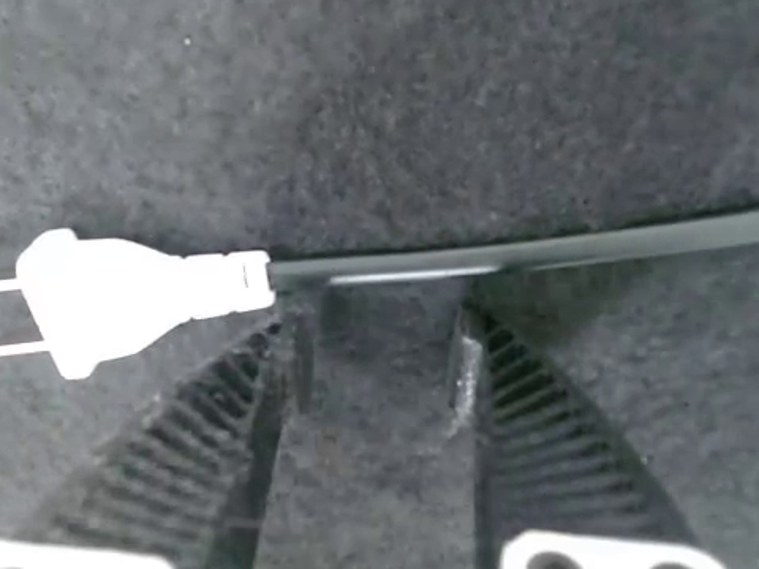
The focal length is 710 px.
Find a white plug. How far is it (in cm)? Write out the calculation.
Location: (103, 297)
Opposite edges: (99, 238), (142, 349)
Span in the image = √((142 - 99)² + (349 - 238)²) = 119 px
Actual span ≈ 2.4 cm
Depth = focal length · actual span / span in the image = 710 · 2.4 / 119 = 14.3 cm
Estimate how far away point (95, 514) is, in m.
0.086
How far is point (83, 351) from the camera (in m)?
0.145
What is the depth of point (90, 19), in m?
0.126
